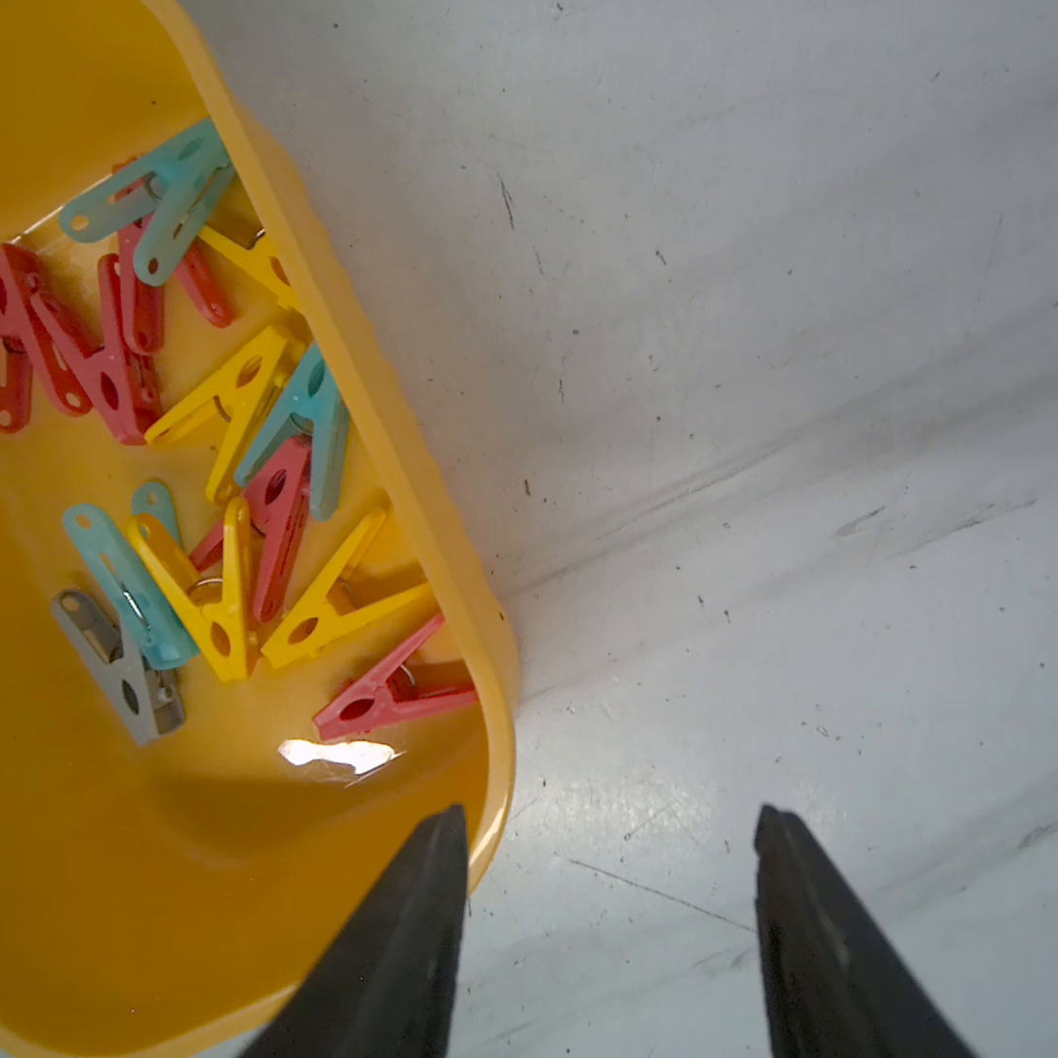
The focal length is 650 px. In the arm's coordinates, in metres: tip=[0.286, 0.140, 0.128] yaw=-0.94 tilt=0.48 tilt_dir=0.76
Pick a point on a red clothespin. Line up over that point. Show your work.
Red clothespin: at (14, 342)
Going straight down, the gripper lands at: (642, 652)
Error right in the image: about -0.210 m
Error up in the image: about 0.093 m
Image right, in the arm's axes = (cos(yaw), sin(yaw)) = (cos(-0.94), sin(-0.94)) = (0.590, -0.808)
Image up, in the arm's axes = (-sin(yaw), cos(yaw)) = (0.808, 0.590)
Move = error right * image right + error up * image up = -0.210 * (0.590, -0.808) + 0.093 * (0.808, 0.590) = (-0.049, 0.225) m
New position = tip + move = (0.286, 0.140) + (-0.049, 0.225) = (0.237, 0.365) m
Distance to move = sqrt((-0.049)^2 + 0.225^2) = 0.230 m
Lined up already (within 0.02 m)? 0.230 >= 0.02, so no
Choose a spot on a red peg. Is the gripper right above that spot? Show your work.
Red peg: at (117, 377)
Going straight down, the gripper lands at: (642, 652)
Error right in the image: about -0.166 m
Error up in the image: about 0.081 m
Image right, in the arm's axes = (cos(yaw), sin(yaw)) = (cos(-0.94), sin(-0.94)) = (0.590, -0.808)
Image up, in the arm's axes = (-sin(yaw), cos(yaw)) = (0.808, 0.590)
Move = error right * image right + error up * image up = -0.166 * (0.590, -0.808) + 0.081 * (0.808, 0.590) = (-0.032, 0.182) m
New position = tip + move = (0.286, 0.140) + (-0.032, 0.182) = (0.254, 0.322) m
Distance to move = sqrt((-0.032)^2 + 0.182^2) = 0.185 m
Lined up (within 0.02 m)? 0.185 >= 0.02, so no
